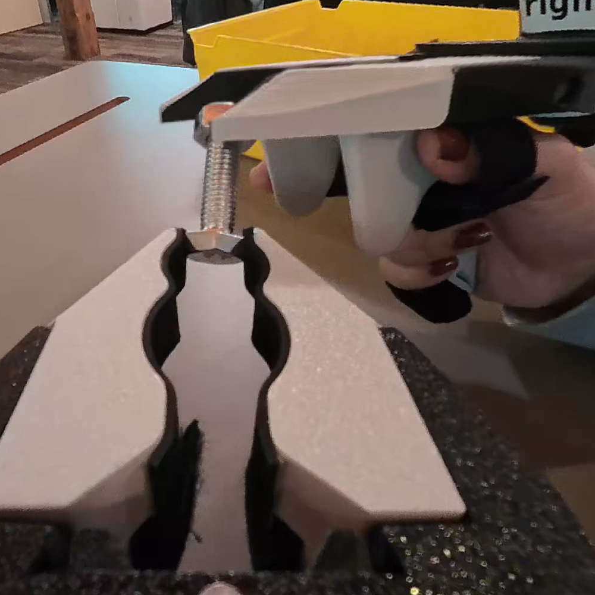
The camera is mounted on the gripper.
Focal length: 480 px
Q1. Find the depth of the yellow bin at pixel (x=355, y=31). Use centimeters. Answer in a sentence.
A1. Along the camera's viewing axis, the yellow bin at pixel (x=355, y=31) is 52.4 centimeters out.

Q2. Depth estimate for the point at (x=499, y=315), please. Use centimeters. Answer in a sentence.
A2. Relative to the camera, the point at (x=499, y=315) sits at a depth of 29.5 centimeters.

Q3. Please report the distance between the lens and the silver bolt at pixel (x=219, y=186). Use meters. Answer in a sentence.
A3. The estimated depth of the silver bolt at pixel (x=219, y=186) from the camera is 0.124 meters.

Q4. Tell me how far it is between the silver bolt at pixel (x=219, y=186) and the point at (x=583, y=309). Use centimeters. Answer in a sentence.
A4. The 3D distance between the silver bolt at pixel (x=219, y=186) and the point at (x=583, y=309) comes to 17.5 centimeters.

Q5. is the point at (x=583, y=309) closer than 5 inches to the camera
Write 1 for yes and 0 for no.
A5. 0

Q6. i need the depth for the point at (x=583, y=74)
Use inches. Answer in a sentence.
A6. Looking through the camera, the point at (x=583, y=74) is about 5.8 inches away.

